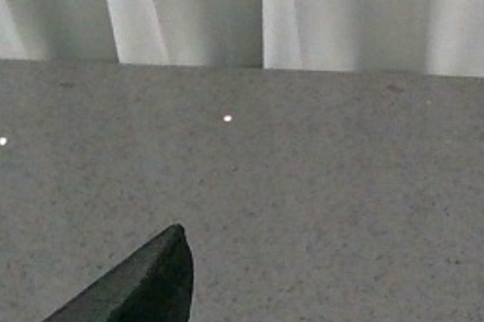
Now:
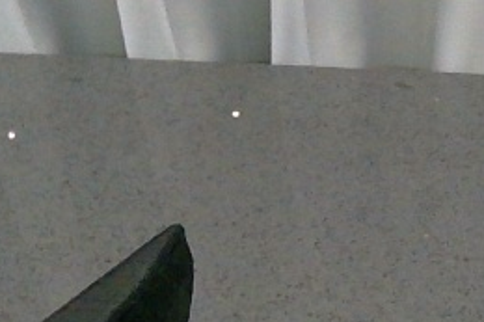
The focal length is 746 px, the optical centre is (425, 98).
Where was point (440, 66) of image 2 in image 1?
[432, 68]
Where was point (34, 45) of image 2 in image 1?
[25, 52]
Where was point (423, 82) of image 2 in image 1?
[415, 85]
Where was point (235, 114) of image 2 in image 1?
[227, 118]
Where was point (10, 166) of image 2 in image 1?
[1, 172]
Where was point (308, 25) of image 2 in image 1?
[299, 28]
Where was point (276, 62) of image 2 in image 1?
[268, 66]
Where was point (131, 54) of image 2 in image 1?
[123, 60]
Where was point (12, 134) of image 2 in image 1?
[3, 140]
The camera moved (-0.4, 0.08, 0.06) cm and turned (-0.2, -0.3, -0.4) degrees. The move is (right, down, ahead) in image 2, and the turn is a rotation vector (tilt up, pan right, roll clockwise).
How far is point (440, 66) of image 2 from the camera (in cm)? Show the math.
In image 1: (432, 68)
Lens distortion: small
Corrected for the turn = (432, 68) rotated by (0.2, 0.3, 0.4) degrees = (436, 65)
Parallax in x = 436 - 440 = -4 px, too small to triangulate
Depth by eye ≈ 69.7 cm
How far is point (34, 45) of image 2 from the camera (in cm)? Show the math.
In image 1: (25, 52)
Lens distortion: small
Corrected for the turn = (25, 52) rotated by (0.2, 0.3, 0.4) degrees = (30, 47)
Parallax in x = 30 - 34 = -4 px, too small to triangulate
Depth by eye ≈ 68.2 cm
